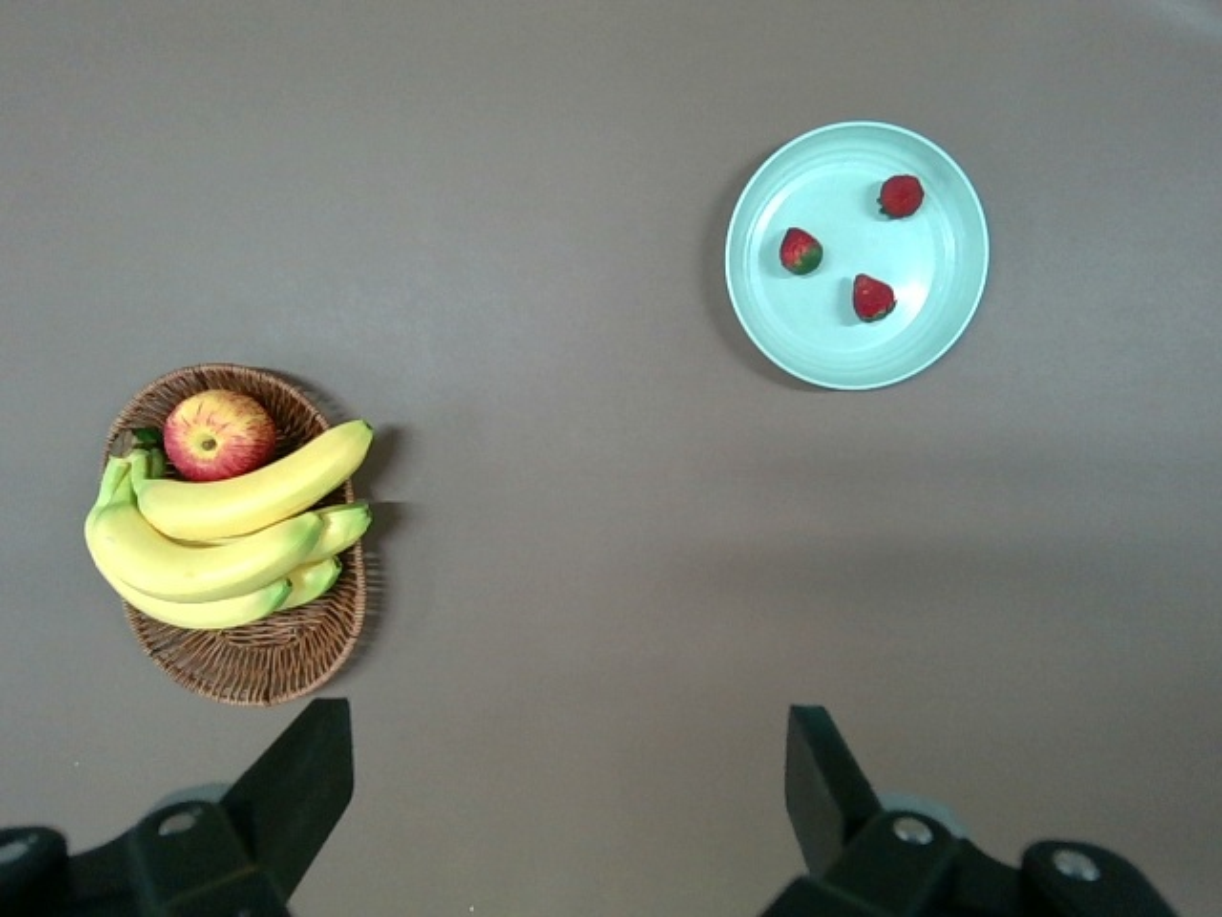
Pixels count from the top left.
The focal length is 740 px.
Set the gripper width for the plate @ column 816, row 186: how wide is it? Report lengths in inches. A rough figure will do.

8 inches.

